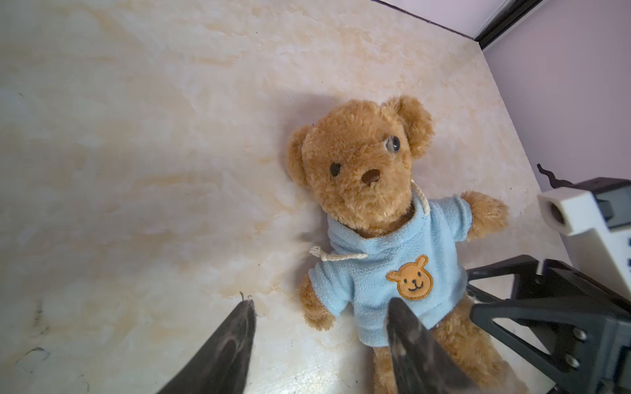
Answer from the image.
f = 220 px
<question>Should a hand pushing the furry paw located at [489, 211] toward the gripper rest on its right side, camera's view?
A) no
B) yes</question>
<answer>B</answer>
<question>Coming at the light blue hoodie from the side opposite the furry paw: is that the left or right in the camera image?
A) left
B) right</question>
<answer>A</answer>
